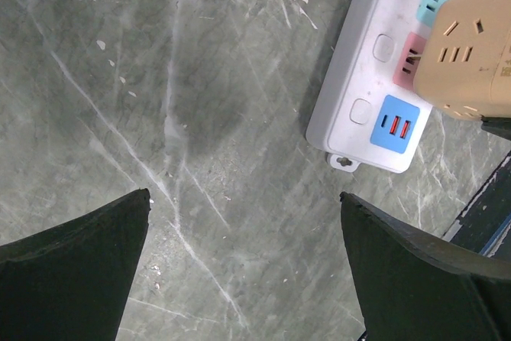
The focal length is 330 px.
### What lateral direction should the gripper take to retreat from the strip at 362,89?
left

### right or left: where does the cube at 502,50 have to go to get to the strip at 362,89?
left

